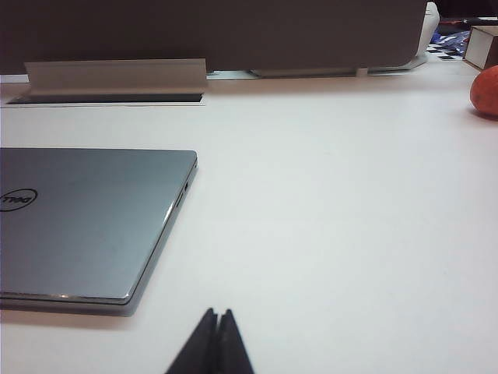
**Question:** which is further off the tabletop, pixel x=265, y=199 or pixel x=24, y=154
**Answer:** Pixel x=24, y=154

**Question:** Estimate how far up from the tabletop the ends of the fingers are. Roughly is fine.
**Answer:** 139 mm

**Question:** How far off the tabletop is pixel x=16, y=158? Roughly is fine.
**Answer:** 21 mm

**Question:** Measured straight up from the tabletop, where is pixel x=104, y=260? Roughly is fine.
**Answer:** 20 mm

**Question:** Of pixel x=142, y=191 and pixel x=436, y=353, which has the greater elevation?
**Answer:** Pixel x=142, y=191

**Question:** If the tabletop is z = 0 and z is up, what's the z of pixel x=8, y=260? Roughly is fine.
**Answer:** 20 mm

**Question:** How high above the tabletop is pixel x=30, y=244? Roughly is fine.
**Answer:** 20 mm

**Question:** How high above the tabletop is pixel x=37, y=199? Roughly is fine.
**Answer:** 21 mm

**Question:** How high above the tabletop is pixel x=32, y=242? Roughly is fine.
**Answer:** 20 mm

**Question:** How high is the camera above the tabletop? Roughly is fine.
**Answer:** 222 mm

